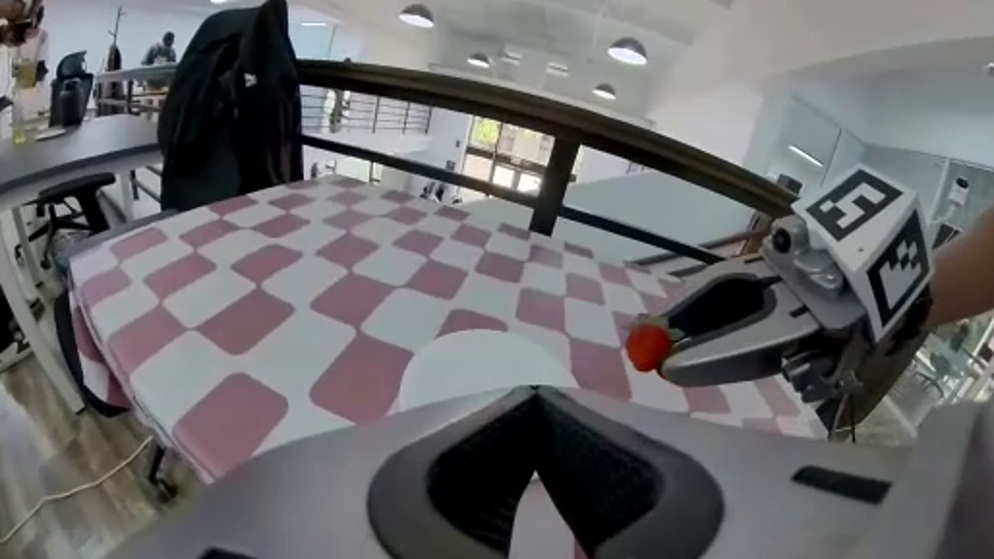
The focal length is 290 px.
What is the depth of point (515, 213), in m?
0.705
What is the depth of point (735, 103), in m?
2.602
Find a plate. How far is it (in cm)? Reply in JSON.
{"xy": [480, 370], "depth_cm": 24.5}
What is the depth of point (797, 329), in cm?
13.0
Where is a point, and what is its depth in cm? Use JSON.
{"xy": [536, 401], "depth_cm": 10.1}
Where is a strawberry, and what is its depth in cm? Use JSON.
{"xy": [650, 343], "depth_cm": 17.6}
